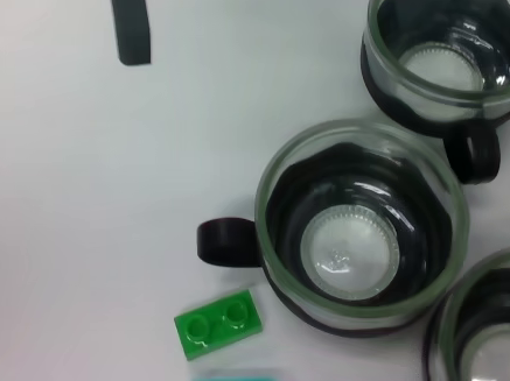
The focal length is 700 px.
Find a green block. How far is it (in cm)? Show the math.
Location: (224, 322)
Edges: (180, 339), (256, 309)
Apparent size = √((256 - 180)² + (339 - 309)²) = 82 px
True size ≈ 3.1 cm
Distance = focal length · true size / apparent size = 700 · 3.1 / 82 = 26.5 cm
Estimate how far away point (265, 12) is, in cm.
35.0
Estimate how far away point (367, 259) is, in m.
0.288
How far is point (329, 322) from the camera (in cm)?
25.1
